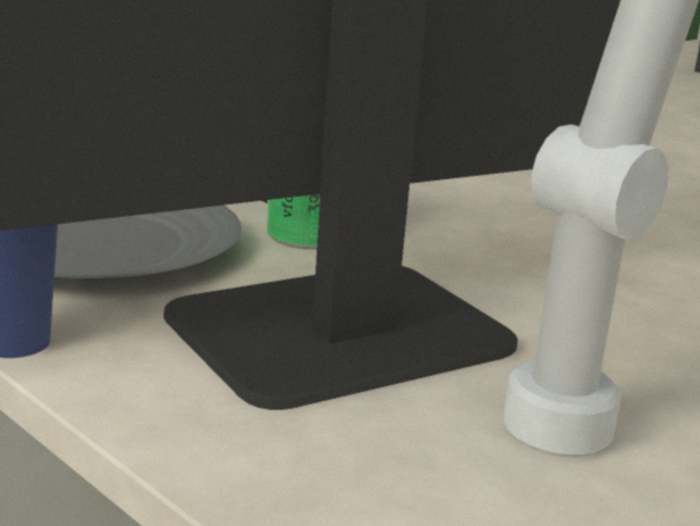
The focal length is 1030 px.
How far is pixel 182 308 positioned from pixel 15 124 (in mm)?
216

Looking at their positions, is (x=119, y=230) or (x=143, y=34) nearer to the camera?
(x=143, y=34)

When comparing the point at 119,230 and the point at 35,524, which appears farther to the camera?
the point at 35,524

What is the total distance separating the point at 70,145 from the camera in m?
0.590

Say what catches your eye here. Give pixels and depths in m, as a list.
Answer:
- cup [9, 285]: 0.652 m
- monitor [276, 111]: 0.652 m

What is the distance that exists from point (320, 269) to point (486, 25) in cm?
20.5

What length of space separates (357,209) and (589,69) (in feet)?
0.764

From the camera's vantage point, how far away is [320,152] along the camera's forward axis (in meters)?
0.680

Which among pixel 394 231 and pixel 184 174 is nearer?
pixel 184 174

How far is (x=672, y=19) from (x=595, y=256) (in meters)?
0.133

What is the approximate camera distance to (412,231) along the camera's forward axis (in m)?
0.966

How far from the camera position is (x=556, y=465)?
1.971 feet

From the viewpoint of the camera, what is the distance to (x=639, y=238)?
99.5 cm

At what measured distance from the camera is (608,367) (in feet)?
2.383

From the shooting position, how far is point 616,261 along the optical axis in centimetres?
58.2

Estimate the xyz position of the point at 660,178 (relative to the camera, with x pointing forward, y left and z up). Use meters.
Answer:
(0.570, -0.172, 0.047)

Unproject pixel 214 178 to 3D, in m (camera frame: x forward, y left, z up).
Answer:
(0.646, 0.085, 0.053)

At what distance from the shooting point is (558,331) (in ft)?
1.958
